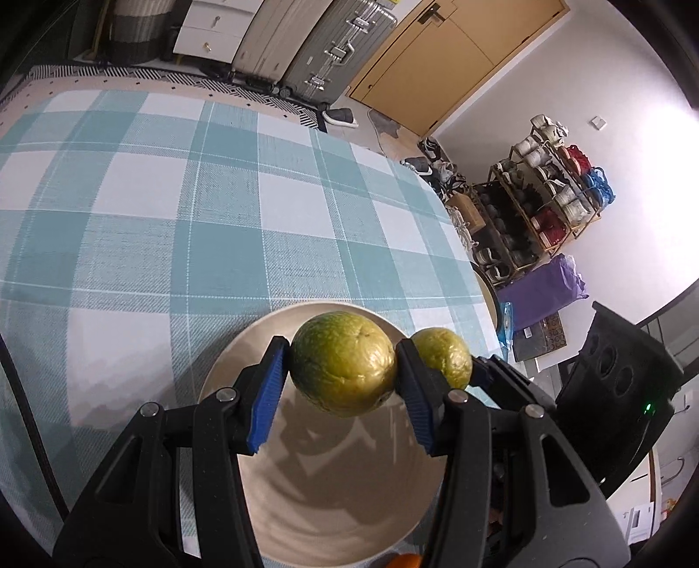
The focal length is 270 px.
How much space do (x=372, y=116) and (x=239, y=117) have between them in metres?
1.883

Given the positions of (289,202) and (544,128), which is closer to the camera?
(289,202)

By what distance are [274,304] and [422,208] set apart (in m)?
0.308

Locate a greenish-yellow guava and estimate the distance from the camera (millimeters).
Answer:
[344,362], 98 millimeters

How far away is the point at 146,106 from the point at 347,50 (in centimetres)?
127.8

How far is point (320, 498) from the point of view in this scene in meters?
0.134

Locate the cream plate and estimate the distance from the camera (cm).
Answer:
[332, 493], 14.0 cm

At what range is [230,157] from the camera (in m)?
0.234

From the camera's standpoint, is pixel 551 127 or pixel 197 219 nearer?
pixel 197 219

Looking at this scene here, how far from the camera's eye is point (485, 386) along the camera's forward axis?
159mm

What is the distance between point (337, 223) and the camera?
0.902 ft

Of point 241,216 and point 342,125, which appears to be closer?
point 241,216

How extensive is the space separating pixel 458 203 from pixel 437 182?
256 millimetres

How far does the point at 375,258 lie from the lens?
0.930ft

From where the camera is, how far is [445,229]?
42.2cm

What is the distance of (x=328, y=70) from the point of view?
1.119 metres

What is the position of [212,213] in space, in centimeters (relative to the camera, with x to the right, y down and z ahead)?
(-10.5, -4.8, 19.7)

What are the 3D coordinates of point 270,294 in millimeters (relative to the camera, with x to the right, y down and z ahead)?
(-54, 15, 196)

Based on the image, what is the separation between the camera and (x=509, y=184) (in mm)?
1367
